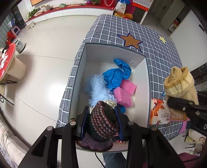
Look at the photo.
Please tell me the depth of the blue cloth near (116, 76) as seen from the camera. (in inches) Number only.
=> 9.8
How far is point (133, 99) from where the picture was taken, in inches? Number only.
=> 10.8
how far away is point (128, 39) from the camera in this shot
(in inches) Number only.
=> 13.8
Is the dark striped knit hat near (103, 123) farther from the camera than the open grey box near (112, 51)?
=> no
